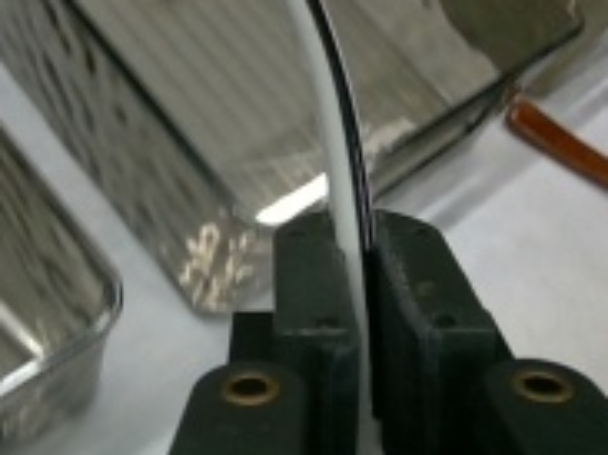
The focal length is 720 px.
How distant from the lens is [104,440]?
8.61 inches

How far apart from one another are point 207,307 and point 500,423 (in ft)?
0.588

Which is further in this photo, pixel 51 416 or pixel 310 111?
pixel 310 111

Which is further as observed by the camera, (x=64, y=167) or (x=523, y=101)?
(x=523, y=101)

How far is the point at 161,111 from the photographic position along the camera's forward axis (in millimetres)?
187

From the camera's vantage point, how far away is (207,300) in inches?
9.13

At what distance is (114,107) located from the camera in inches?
8.18

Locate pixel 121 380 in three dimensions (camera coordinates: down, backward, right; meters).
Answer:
(0.048, -0.228, -0.058)

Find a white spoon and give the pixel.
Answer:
(337, 107)

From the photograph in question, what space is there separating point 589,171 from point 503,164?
0.041 m

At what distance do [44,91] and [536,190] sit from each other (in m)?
0.202

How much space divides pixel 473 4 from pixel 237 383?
243 millimetres

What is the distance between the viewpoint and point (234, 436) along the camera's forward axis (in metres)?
0.063

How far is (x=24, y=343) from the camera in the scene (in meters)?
0.220

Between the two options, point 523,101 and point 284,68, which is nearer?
point 284,68

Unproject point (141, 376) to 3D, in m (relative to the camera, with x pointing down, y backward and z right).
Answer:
(0.048, -0.230, -0.052)

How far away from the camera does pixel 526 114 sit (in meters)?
0.321

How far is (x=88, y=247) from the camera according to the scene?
16.5cm
